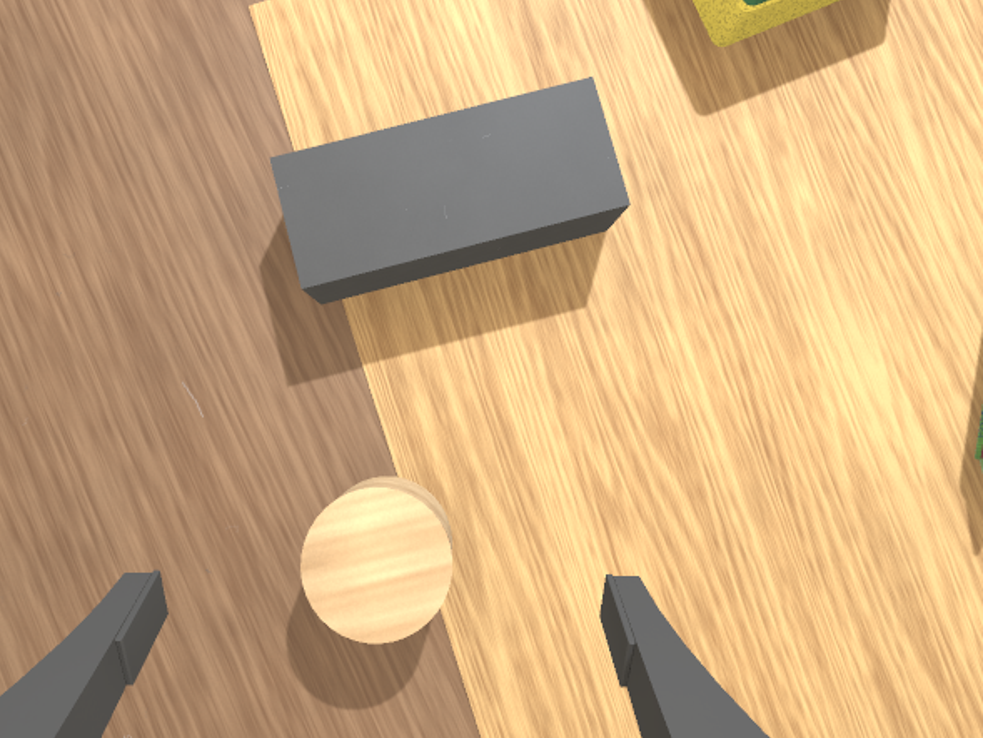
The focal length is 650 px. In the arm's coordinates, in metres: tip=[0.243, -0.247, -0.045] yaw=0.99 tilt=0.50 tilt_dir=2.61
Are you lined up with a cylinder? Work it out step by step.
Cylinder: pixel (378, 560)
Spot straight below the gripper: (399, 552)
Offset right in the picture ≈ -0.006 m
Offset up in the picture ≈ -0.003 m
Picture right, in the arm's axes = (cos(yaw), sin(yaw)) = (cos(0.99), sin(0.99)) = (0.549, 0.836)
Picture up, in the arm's axes = (-sin(yaw), cos(yaw)) = (-0.836, 0.549)
Move = offset right · picture right + offset up · picture up = -0.006 · (0.549, 0.836) + (-0.003) · (-0.836, 0.549) = (-0.001, -0.007) m
Goal = tip + move = (0.243, -0.247) + (-0.001, -0.007) = (0.242, -0.254) m
Distance to move = √((-0.001)² + (-0.007)²) = 0.007 m
Lined up (within 0.02 m)? 0.007 < 0.02, so yes
